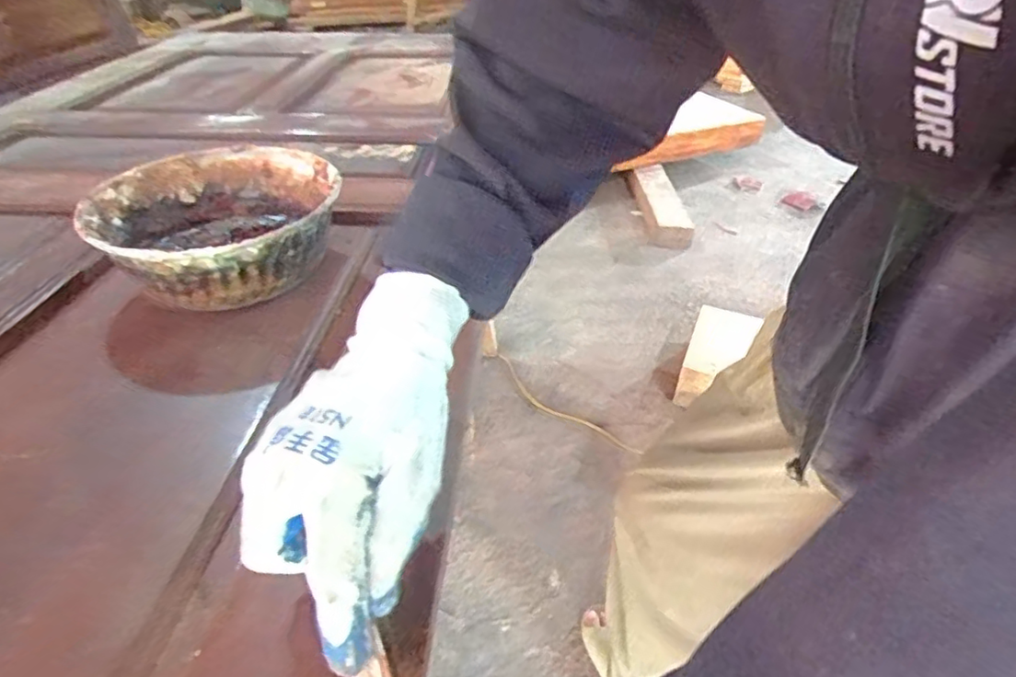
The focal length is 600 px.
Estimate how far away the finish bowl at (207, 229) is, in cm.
52.8
